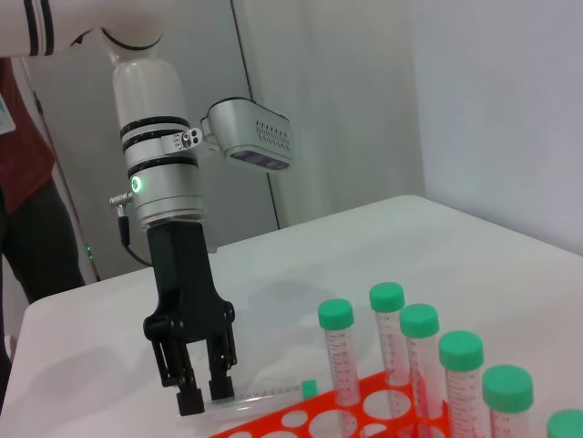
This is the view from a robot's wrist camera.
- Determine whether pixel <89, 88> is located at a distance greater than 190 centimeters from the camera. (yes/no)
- No
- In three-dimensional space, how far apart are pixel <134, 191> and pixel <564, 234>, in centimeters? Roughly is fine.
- About 47 centimeters
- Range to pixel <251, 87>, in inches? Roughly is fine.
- About 58 inches
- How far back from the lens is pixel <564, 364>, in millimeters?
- About 433 millimeters
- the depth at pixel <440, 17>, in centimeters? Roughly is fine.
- About 71 centimeters
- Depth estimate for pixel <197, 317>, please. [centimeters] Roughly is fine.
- About 41 centimeters
